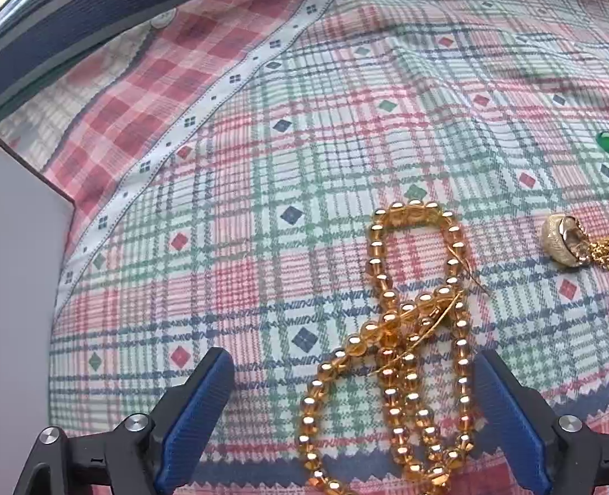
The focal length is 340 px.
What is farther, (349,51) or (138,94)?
(138,94)

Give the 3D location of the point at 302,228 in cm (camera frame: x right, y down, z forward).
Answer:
(-0.1, -0.8, 13.6)

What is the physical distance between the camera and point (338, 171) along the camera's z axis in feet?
0.466

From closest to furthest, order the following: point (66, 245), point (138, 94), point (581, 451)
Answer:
point (581, 451)
point (66, 245)
point (138, 94)

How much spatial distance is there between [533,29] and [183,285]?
0.867 feet

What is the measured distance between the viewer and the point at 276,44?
18.7cm

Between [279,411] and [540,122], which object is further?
[540,122]

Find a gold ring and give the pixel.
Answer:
(562, 238)

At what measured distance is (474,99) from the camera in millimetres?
145

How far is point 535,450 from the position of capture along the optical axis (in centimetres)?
5.5

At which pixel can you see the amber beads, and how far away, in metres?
(402,365), 0.107 metres

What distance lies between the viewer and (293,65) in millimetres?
176

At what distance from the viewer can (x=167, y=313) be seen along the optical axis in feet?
0.442

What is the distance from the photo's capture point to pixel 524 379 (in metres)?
0.095

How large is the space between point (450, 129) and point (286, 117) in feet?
0.260

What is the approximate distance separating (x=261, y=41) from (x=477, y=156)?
0.153m

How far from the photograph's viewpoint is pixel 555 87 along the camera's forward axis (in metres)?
0.138

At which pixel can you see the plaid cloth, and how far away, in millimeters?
(298, 117), 159 millimeters

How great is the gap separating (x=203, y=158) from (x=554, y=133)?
17.7cm

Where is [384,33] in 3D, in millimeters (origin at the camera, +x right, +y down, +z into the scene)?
(43, -128, 170)
